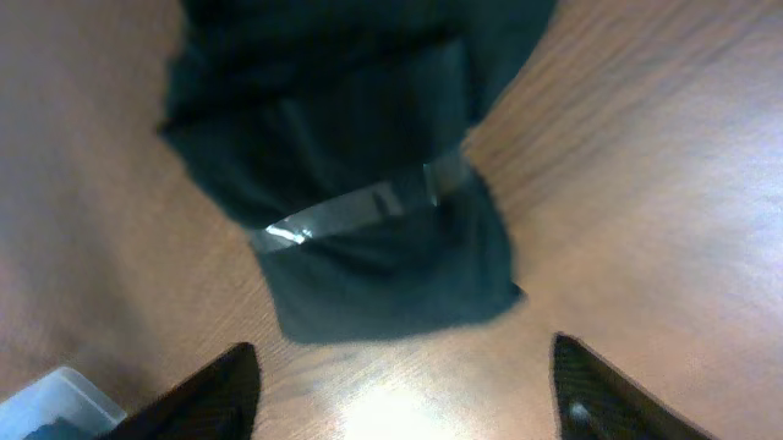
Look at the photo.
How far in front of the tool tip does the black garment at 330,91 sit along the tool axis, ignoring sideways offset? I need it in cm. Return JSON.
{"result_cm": 8.5}
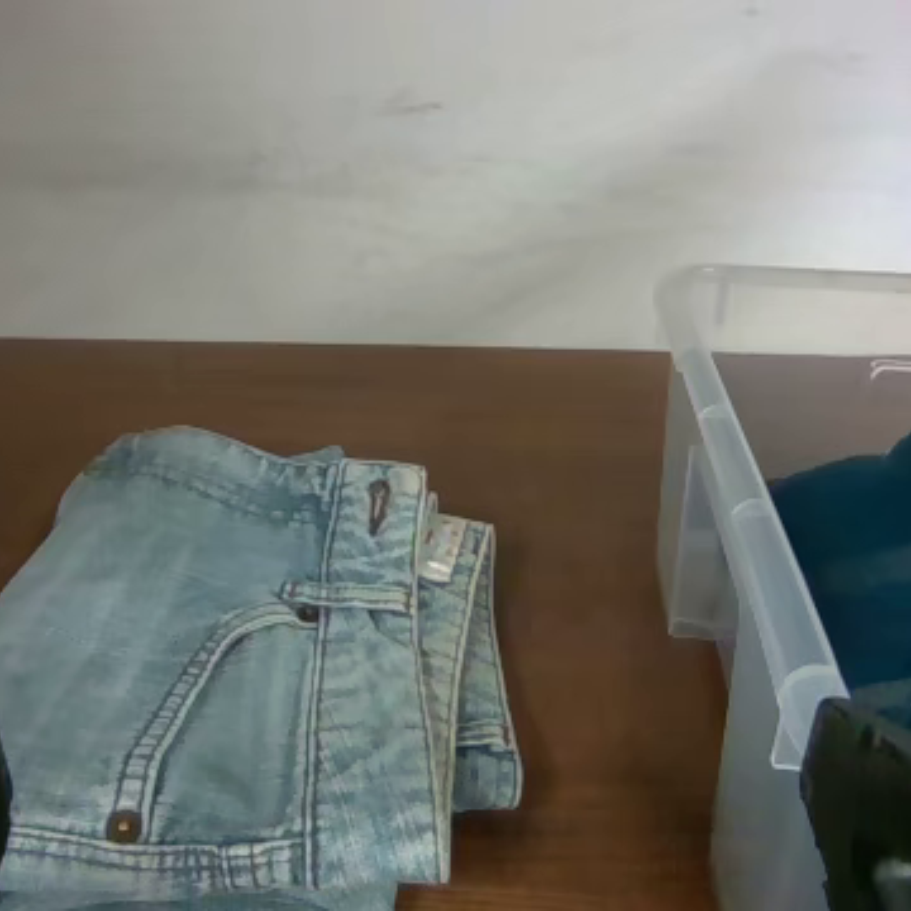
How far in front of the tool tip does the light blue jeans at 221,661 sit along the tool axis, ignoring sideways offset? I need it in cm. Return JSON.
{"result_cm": 16.4}
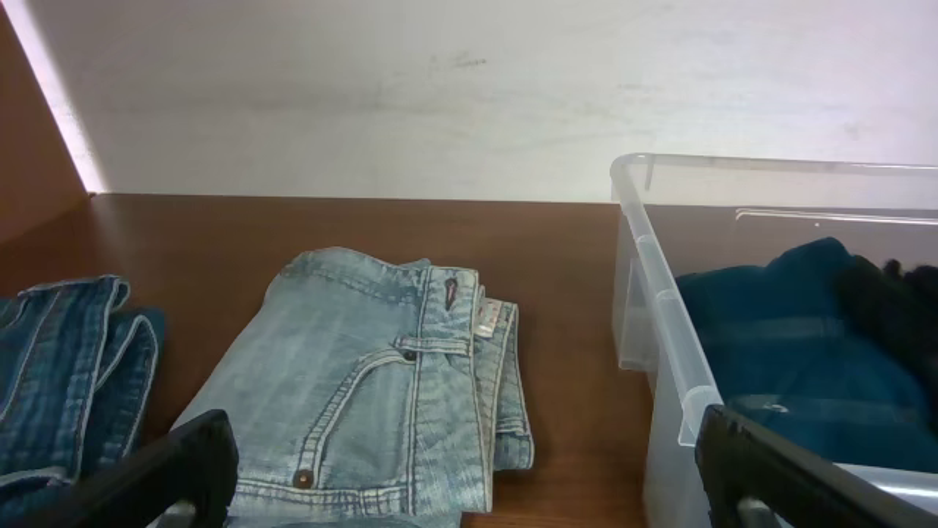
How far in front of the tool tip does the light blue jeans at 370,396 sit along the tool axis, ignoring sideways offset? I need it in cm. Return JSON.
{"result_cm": 15.3}
